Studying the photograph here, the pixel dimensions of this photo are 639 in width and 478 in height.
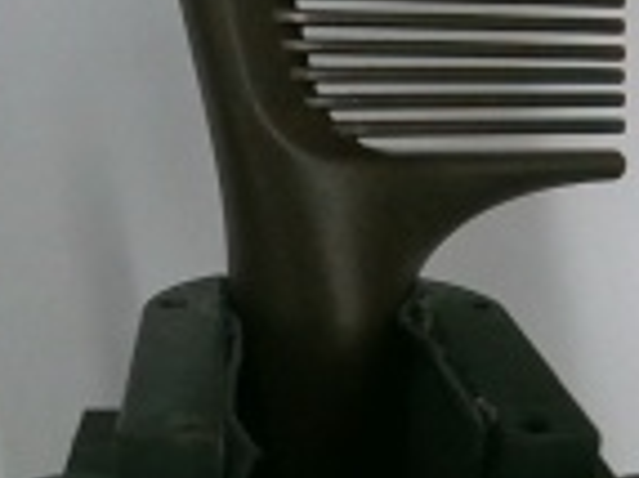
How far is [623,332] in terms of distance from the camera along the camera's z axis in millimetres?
173

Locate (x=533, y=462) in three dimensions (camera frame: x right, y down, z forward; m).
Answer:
(0.015, 0.016, 0.072)

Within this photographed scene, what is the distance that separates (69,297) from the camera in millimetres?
146

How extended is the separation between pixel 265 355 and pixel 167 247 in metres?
0.064

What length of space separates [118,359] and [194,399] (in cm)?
7.4

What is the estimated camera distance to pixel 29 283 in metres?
0.144

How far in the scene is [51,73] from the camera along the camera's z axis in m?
0.150

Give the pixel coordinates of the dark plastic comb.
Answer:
(408, 15)

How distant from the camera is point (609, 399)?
17.0 centimetres

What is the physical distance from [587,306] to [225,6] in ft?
0.344

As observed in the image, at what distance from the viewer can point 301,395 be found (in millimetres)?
90

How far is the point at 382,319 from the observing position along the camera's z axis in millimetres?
91

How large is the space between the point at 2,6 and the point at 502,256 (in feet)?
0.299

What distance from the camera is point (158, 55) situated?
15.6cm

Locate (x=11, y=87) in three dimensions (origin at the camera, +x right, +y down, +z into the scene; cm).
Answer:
(-4.8, -2.3, 14.8)
